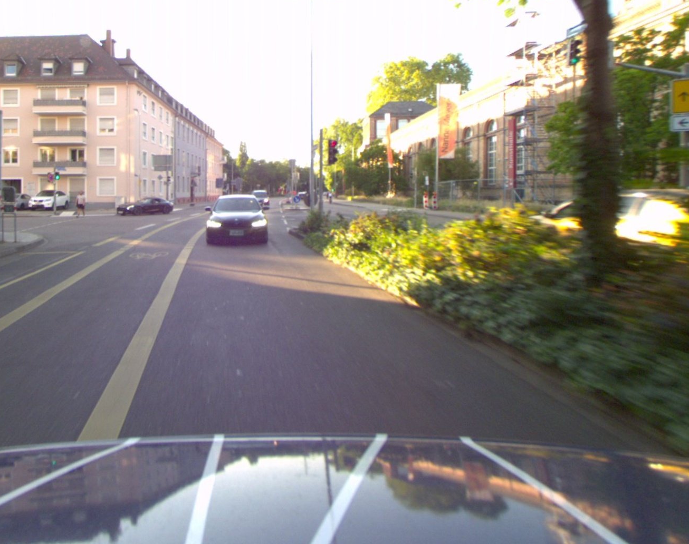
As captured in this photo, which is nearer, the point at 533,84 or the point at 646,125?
the point at 646,125

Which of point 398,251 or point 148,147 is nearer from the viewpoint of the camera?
point 398,251

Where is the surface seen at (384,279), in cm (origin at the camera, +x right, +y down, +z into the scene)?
(51, 9, 814)

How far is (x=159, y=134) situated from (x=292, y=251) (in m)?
38.8

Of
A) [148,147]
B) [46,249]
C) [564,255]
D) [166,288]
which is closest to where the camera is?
[564,255]

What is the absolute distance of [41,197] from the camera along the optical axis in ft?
106

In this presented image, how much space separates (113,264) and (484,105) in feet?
137

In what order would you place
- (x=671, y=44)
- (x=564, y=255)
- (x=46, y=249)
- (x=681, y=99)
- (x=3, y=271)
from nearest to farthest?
(x=564, y=255), (x=3, y=271), (x=46, y=249), (x=681, y=99), (x=671, y=44)

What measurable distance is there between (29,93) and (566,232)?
4432 cm

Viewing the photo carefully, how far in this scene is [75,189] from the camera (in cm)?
3729

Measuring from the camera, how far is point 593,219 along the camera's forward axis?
194 inches

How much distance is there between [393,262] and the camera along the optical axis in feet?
29.6

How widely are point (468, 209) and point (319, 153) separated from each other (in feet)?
72.8

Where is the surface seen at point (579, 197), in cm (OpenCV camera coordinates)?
(200, -72, 496)

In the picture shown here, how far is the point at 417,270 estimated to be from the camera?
7780mm

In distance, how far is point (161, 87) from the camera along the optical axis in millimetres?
48477

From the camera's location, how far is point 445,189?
45.1m

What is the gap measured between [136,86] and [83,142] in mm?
6769

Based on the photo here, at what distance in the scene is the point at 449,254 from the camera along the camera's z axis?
23.4 feet

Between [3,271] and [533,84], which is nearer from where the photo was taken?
[3,271]

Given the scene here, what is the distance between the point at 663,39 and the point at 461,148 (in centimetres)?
1822

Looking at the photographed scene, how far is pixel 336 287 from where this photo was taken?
8.64 m

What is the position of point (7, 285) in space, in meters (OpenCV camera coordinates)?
(-6.38, 0.37, 8.03)
